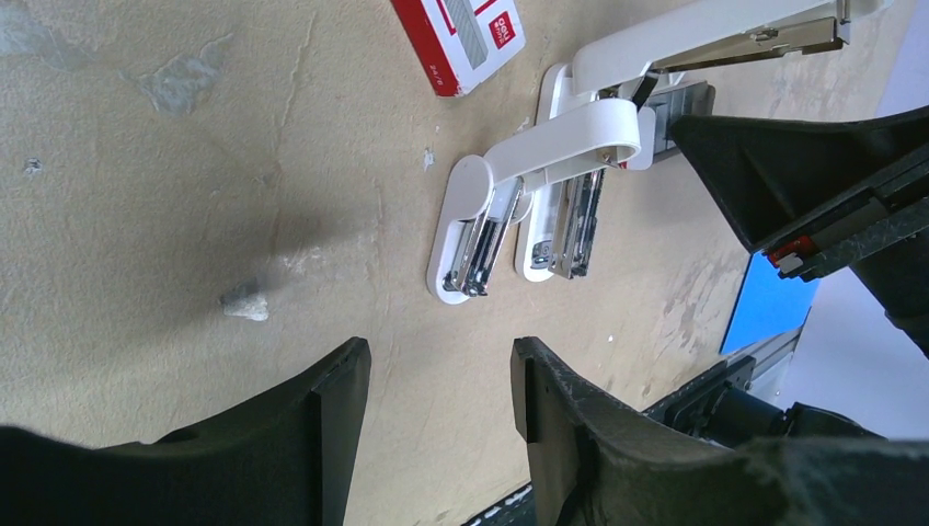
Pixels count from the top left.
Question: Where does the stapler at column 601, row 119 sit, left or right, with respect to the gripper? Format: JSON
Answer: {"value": "right"}

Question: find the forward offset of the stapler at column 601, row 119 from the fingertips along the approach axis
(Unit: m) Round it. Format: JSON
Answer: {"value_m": 0.05}

